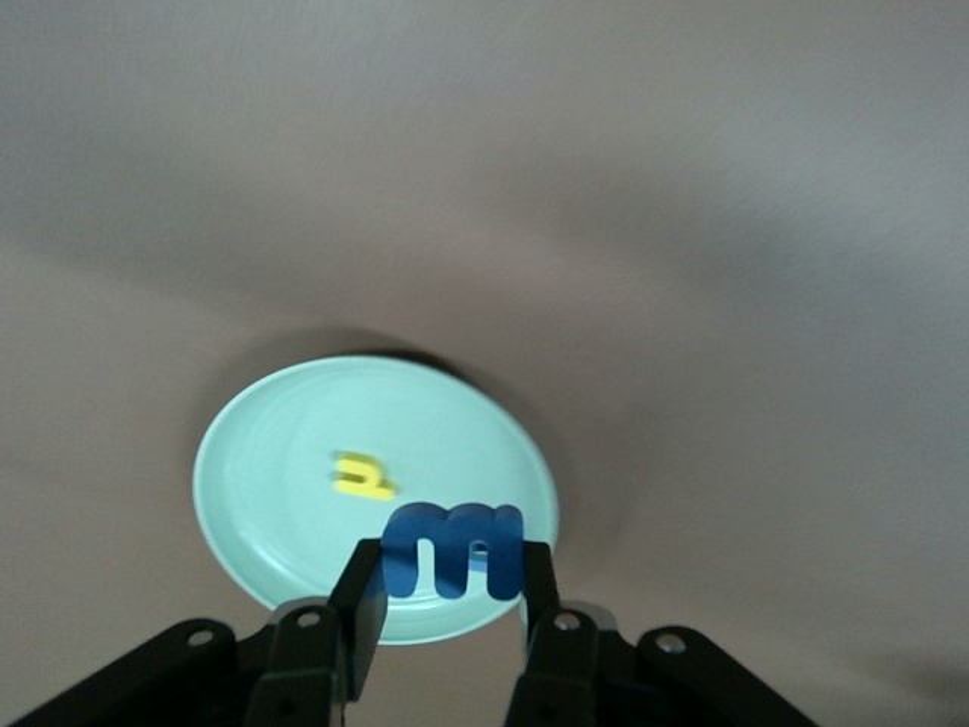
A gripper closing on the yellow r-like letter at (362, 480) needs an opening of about 3.0 cm.
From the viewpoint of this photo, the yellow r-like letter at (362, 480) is 33.5 cm away.
